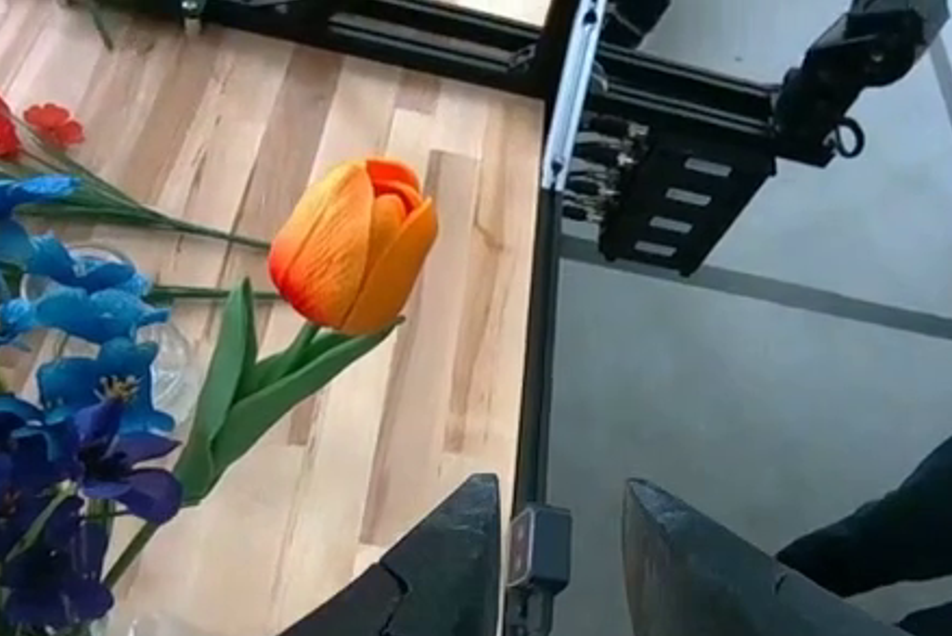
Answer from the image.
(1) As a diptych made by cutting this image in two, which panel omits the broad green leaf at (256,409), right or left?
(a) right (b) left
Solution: (a)
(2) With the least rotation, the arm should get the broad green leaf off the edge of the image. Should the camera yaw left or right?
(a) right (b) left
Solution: (a)
